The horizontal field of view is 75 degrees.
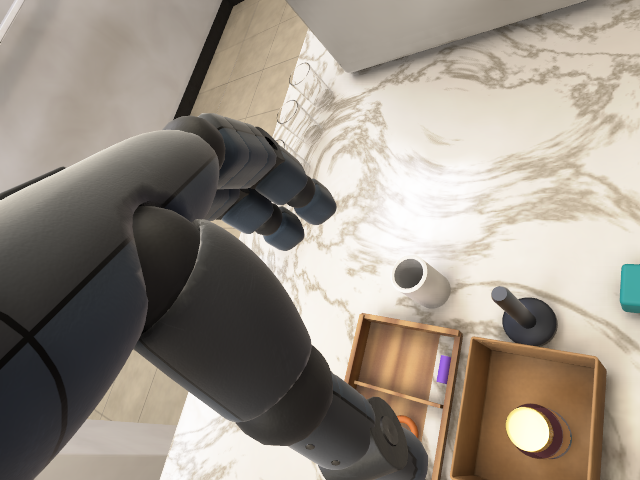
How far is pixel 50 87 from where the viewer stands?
293.4cm

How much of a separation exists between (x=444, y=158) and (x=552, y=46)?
0.789 feet

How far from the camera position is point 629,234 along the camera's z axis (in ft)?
1.67

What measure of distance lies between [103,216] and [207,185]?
0.110 feet

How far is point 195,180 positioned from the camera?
0.09 meters

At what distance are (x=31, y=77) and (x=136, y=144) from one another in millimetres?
3542

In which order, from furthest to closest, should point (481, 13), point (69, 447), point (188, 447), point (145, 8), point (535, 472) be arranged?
point (145, 8) → point (69, 447) → point (188, 447) → point (481, 13) → point (535, 472)

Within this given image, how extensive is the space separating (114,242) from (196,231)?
17 mm

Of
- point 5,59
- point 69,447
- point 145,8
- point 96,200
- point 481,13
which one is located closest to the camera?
point 96,200

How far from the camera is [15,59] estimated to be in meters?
2.78

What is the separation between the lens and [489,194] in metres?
0.64

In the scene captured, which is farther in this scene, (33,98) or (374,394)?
(33,98)

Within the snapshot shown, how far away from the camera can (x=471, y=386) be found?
19.72 inches

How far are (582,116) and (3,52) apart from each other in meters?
3.41

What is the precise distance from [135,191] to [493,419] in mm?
563

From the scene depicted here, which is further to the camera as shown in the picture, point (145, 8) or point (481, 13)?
point (145, 8)

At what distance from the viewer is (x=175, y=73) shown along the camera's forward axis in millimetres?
3660

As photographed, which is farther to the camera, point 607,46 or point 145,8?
point 145,8

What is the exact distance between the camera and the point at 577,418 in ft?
1.54

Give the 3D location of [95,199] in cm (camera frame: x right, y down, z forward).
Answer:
(-3.5, -0.6, 6.5)

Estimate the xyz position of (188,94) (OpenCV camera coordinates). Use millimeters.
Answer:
(-1183, -1309, 3746)

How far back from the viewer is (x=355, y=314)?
0.71m

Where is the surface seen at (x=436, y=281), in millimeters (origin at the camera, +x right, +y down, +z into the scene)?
(164, 58, 585)
